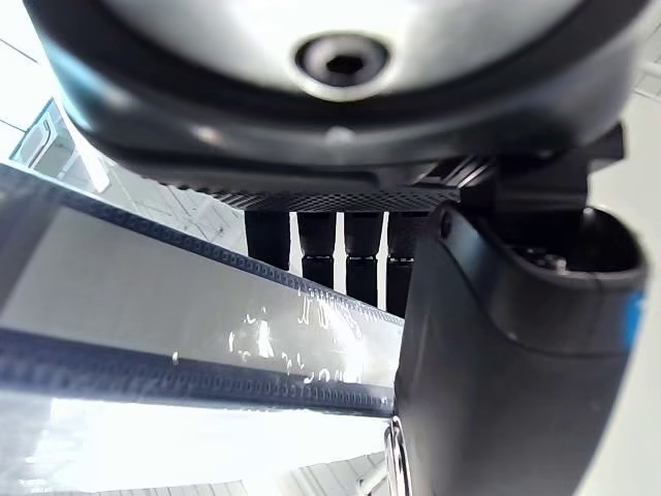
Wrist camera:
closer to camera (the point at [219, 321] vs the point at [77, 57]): point at [77, 57]
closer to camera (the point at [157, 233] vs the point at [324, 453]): point at [157, 233]
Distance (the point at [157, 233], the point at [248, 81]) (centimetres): 3.6
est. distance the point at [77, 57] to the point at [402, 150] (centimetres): 4.6
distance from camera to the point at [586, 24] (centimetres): 3.8
